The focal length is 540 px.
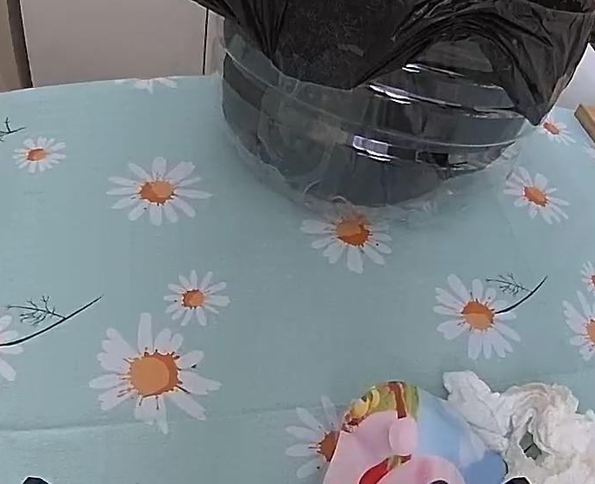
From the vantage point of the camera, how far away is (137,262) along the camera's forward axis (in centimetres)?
31.0

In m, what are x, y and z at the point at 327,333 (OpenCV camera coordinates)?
(0.017, 0.051, 0.300)

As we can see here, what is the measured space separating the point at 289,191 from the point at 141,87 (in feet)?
0.590

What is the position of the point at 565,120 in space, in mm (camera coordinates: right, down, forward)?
(294, -144, 531)

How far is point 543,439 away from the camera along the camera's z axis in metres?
0.243

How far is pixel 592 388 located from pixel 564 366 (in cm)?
2.6

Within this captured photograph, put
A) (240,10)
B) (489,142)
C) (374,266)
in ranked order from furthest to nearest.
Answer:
(374,266) → (489,142) → (240,10)

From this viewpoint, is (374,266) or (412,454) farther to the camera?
(374,266)

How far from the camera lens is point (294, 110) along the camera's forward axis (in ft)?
0.949

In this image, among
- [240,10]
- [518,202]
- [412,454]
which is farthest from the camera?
[518,202]

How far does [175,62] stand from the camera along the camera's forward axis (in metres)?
1.449

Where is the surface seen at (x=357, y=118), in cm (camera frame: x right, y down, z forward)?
(3.2, -6.5, 27.7)

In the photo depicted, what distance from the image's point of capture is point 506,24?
0.221 meters

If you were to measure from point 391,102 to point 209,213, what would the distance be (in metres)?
0.142

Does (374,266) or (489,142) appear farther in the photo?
(374,266)

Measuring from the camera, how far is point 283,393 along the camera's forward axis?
27.1 centimetres

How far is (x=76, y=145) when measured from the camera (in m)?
0.370

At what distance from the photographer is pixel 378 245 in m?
0.351

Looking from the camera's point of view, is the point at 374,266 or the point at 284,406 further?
the point at 374,266

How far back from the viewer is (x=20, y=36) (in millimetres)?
1246

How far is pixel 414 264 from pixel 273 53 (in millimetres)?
163

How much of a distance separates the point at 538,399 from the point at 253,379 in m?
0.156

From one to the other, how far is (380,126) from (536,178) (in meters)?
0.233
